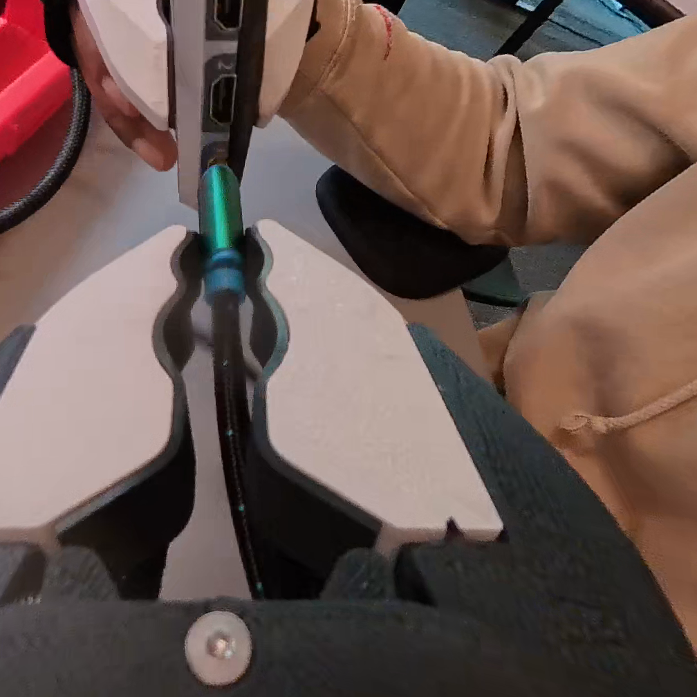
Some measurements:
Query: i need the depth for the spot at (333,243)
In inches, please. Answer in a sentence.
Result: The spot at (333,243) lies at roughly 16.0 inches from the camera.
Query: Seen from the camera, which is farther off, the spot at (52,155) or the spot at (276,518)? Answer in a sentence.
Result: When the spot at (52,155) and the spot at (276,518) are compared by camera distance, the farther is the spot at (52,155).
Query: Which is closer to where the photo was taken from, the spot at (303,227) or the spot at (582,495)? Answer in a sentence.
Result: The spot at (303,227) and the spot at (582,495) differ in depth, and the closer of them is the spot at (582,495).
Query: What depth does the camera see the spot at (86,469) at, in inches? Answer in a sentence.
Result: The camera sees the spot at (86,469) at a depth of 2.6 inches.
